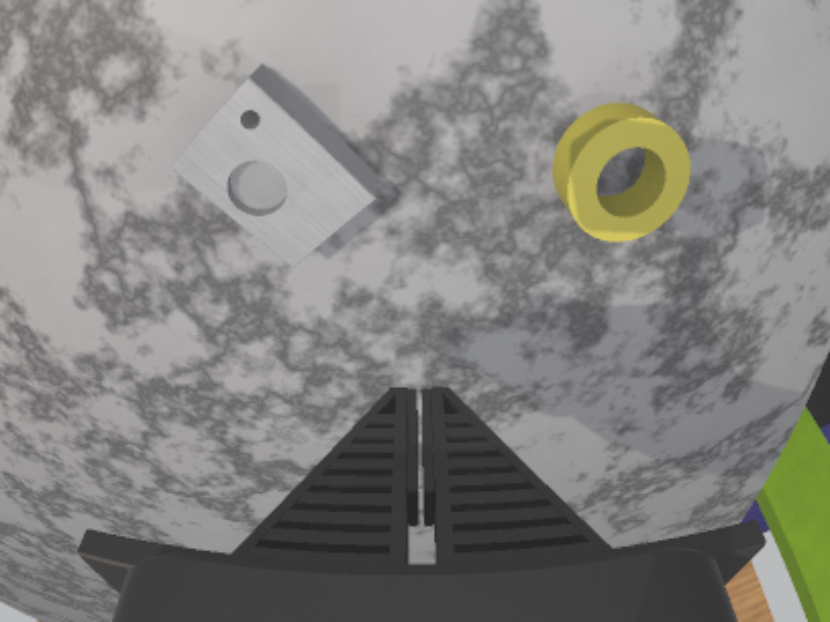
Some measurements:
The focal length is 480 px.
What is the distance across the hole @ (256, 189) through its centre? approx. 0.02 meters
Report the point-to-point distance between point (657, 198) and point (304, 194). approx. 0.14 meters
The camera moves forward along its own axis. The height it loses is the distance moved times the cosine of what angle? approx. 41°
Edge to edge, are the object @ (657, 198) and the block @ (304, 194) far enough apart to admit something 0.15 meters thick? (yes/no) no
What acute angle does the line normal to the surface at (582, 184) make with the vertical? approx. 0°
